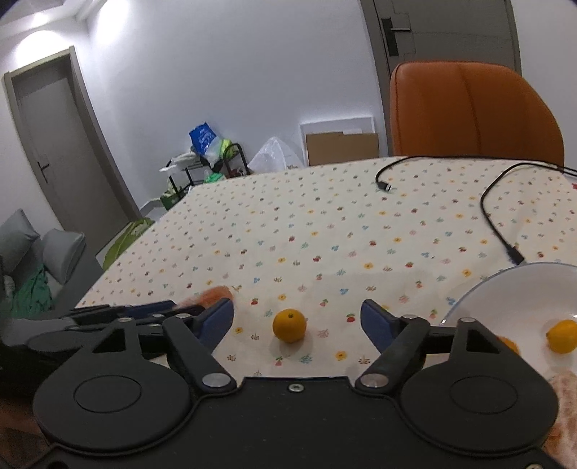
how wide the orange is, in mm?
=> approx. 25 millimetres
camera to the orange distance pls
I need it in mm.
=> approx. 184 millimetres
